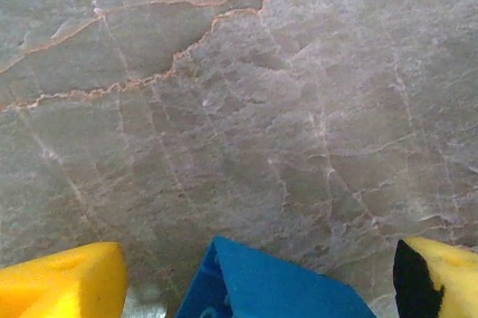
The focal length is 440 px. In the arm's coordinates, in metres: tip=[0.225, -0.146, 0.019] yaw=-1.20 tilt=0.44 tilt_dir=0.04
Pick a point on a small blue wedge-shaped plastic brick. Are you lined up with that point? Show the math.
Small blue wedge-shaped plastic brick: pixel (256, 310)
Spot straight below the gripper: (254, 262)
Error right in the image ~ -0.002 m
Error up in the image ~ 0.001 m
Image right, in the arm's axes = (cos(yaw), sin(yaw)) = (cos(-1.20), sin(-1.20)) = (0.362, -0.932)
Image up, in the arm's axes = (-sin(yaw), cos(yaw)) = (0.932, 0.362)
Move = error right * image right + error up * image up = -0.002 * (0.362, -0.932) + 0.001 * (0.932, 0.362) = (0.000, 0.002) m
Target = tip + move = (0.225, -0.146) + (0.000, 0.002) = (0.225, -0.144) m
Length of the move = sqrt(0.000**2 + 0.002**2) = 0.002 m
Lined up (within 0.02 m)? 0.002 < 0.02, so yes
